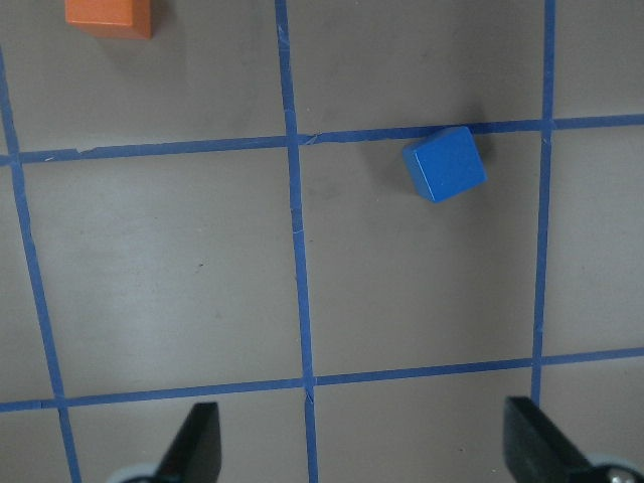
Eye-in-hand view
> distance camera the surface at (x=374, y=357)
0.472 m
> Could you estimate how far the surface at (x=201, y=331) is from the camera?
0.454 m
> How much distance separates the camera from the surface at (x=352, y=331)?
0.464 m
